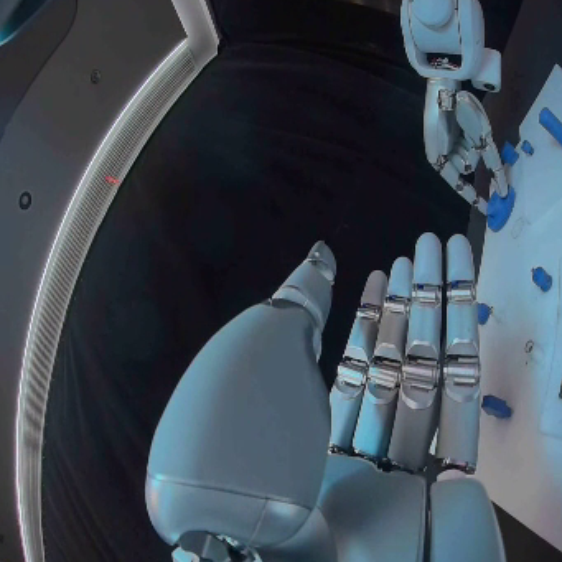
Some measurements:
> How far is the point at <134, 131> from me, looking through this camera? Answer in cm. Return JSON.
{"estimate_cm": 100.7}
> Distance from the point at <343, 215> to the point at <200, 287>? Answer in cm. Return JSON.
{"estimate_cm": 49.7}
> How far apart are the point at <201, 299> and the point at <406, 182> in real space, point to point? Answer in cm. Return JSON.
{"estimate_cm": 75.4}
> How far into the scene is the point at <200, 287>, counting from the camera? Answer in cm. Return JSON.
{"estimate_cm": 71.6}
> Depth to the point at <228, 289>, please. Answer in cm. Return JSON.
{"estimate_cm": 69.2}
